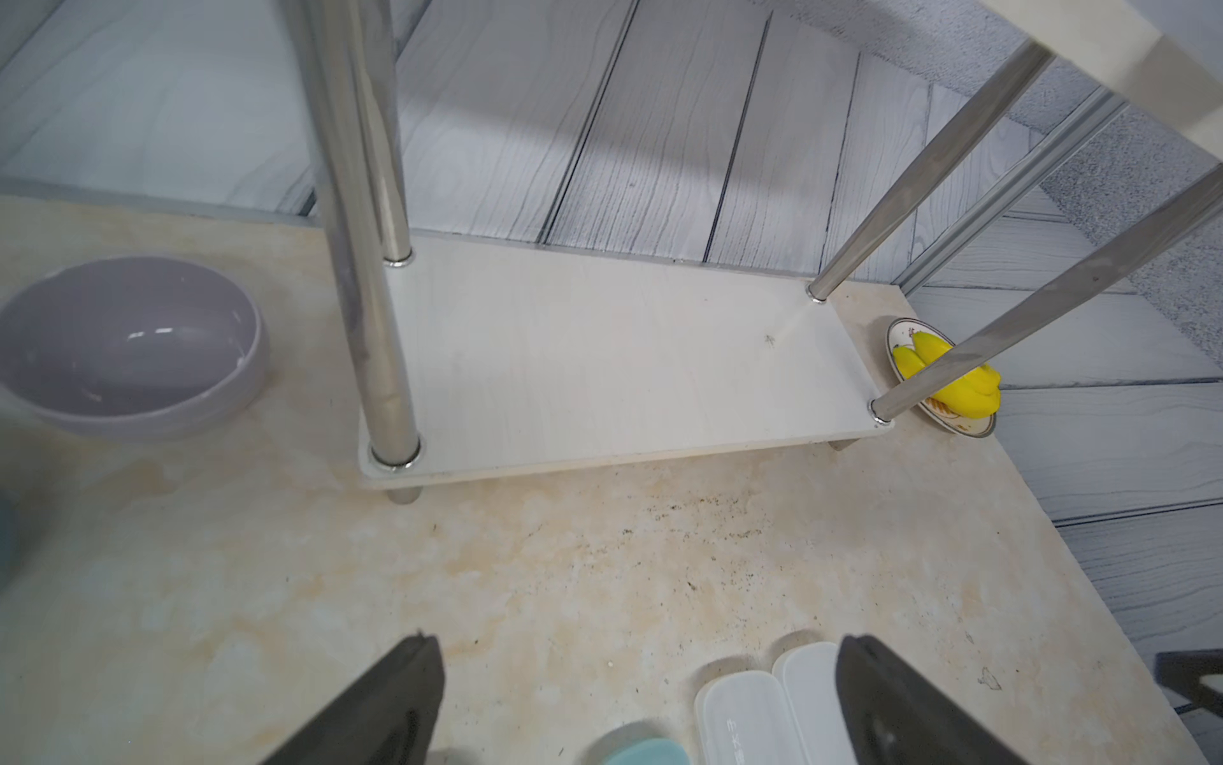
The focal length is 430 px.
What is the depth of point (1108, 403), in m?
0.570
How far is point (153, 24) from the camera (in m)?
0.287
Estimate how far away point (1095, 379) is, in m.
0.578
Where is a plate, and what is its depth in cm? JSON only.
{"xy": [965, 426], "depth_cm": 60.1}
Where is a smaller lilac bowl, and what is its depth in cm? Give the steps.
Location: (134, 341)
Opposite edges: (134, 255), (134, 440)
Size in pixels = 440 - 255 = 185 px
True size ≈ 11.2 cm
Depth = focal length · true size / size in pixels = 430 · 11.2 / 185 = 26.0 cm
